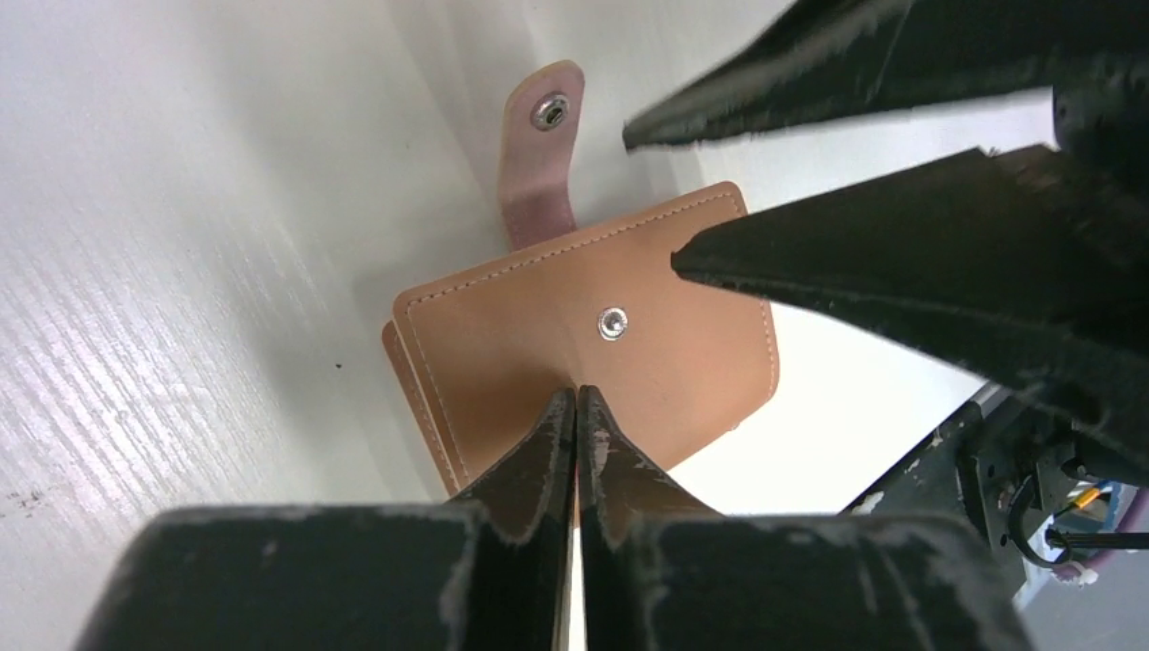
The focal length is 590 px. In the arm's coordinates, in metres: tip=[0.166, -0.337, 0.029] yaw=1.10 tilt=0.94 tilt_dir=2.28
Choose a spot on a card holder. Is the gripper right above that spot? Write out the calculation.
Card holder: pixel (515, 326)
Spot straight below the gripper: (540, 389)
Offset right in the image ≈ -0.014 m
Offset up in the image ≈ 0.020 m
Image right, in the arm's axes = (cos(yaw), sin(yaw)) = (cos(1.10), sin(1.10)) = (0.454, 0.891)
Image up, in the arm's axes = (-sin(yaw), cos(yaw)) = (-0.891, 0.454)
Move = offset right · image right + offset up · image up = -0.014 · (0.454, 0.891) + 0.020 · (-0.891, 0.454) = (-0.024, -0.003) m
Goal = tip + move = (0.166, -0.337) + (-0.024, -0.003) = (0.142, -0.340) m
Distance to move = √((-0.024)² + (-0.003)²) = 0.024 m
Lined up (within 0.02 m)? 0.024 ≥ 0.02, so no
